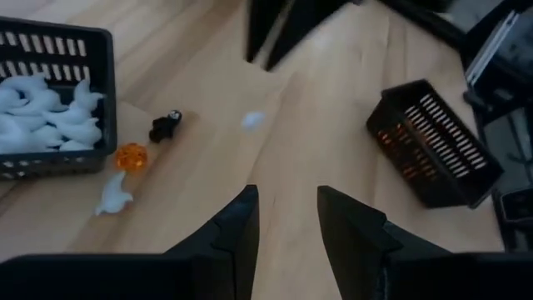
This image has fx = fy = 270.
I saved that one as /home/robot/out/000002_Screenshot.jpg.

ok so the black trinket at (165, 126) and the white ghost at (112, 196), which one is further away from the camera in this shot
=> The black trinket
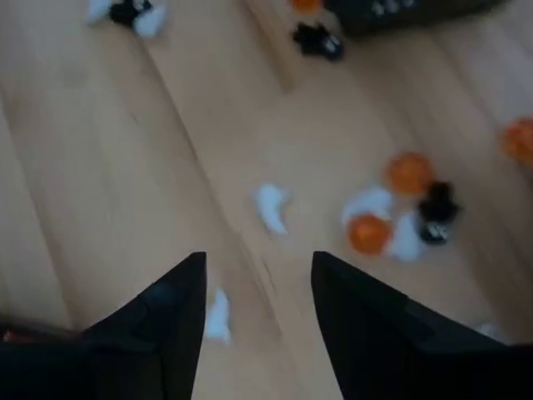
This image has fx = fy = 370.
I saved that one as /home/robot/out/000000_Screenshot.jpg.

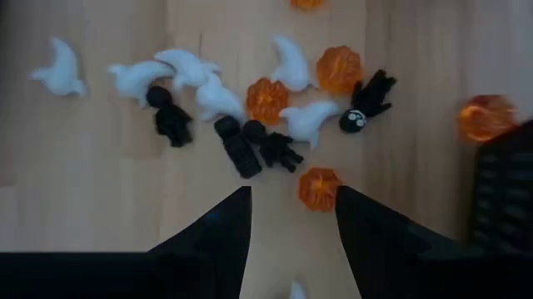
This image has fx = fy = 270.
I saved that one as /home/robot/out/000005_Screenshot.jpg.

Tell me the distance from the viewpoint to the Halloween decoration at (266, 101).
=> Roughly 5.5 inches
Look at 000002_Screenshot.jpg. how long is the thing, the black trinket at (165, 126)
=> Roughly 1.2 inches
